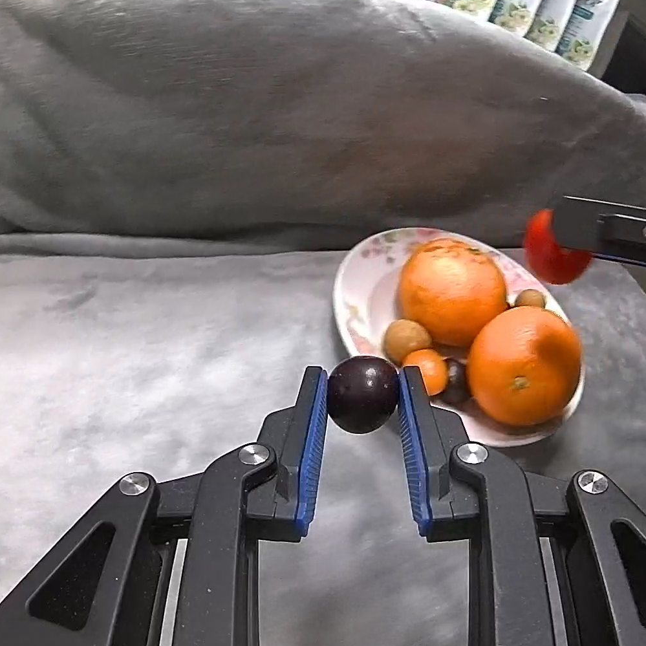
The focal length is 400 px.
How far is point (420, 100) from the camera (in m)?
0.237
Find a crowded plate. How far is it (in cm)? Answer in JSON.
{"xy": [355, 293], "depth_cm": 24.6}
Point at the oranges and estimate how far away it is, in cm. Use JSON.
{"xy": [452, 291], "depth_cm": 22.8}
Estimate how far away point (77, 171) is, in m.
0.195
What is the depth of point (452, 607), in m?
0.134
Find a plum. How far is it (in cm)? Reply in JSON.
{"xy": [361, 394], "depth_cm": 12.0}
